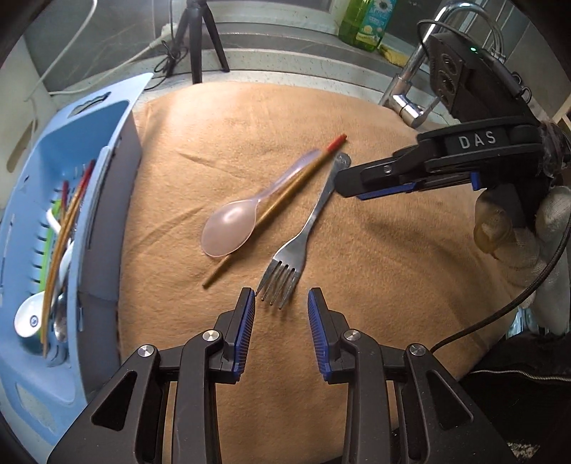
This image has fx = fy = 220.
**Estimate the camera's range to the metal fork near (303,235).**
about 6.9in

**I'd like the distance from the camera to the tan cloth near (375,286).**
about 6.6in

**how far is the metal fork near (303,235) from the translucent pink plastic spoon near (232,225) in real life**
about 2.2in

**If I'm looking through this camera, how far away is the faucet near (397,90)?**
about 11.0in

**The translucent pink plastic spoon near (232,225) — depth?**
about 6.4in

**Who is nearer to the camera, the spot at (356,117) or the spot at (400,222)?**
the spot at (400,222)

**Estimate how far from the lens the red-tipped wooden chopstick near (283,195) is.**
about 7.2in

